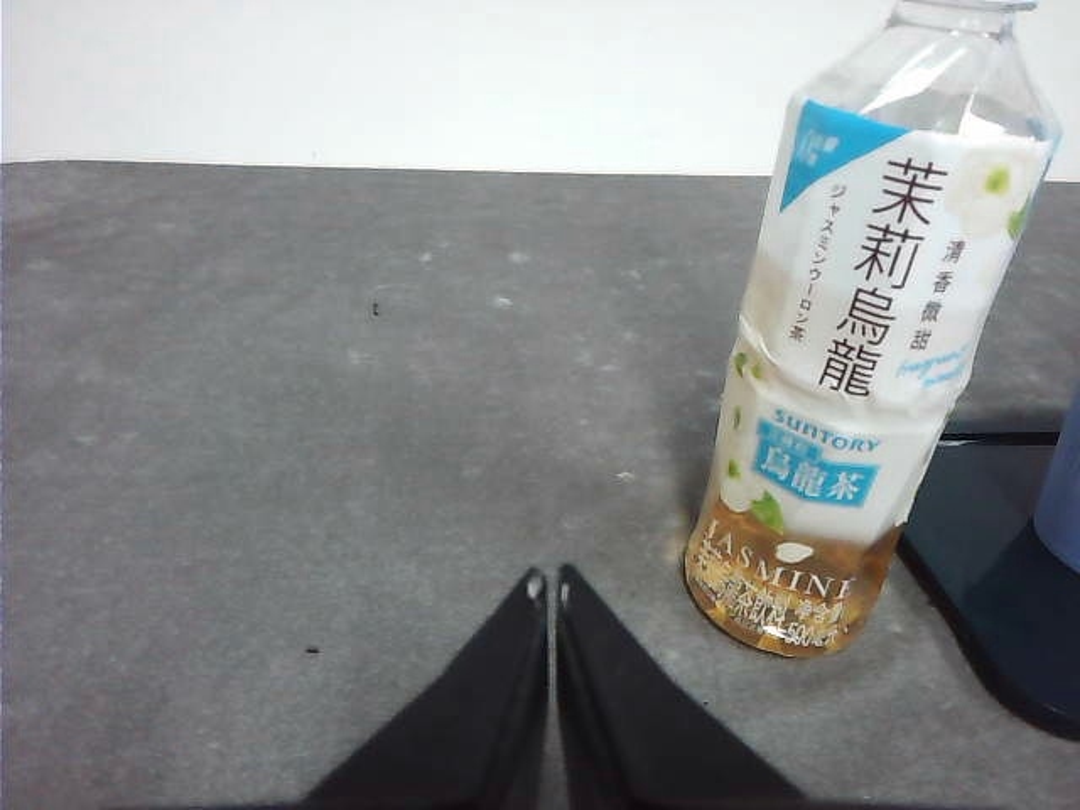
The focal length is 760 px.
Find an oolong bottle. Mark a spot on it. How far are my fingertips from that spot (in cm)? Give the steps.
Where the fingertips would meet: pixel (559, 590), depth ≈ 12.3 cm
Oolong bottle: pixel (917, 147), depth ≈ 16.9 cm
Forward = object depth - fingertip depth = 16.9 - 12.3 = 4.6 cm
Right of the fingertips ≈ 7.9 cm
Down from the fingertips ≈ -8.6 cm
Distance = sqrt(forward^2 + right^2 + down^2) = sqrt(4.6^2 + 7.9^2 + (-8.6)^2) = 12.6 cm
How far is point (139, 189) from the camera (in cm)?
59.0
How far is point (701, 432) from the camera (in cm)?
36.7
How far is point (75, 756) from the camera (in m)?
0.21
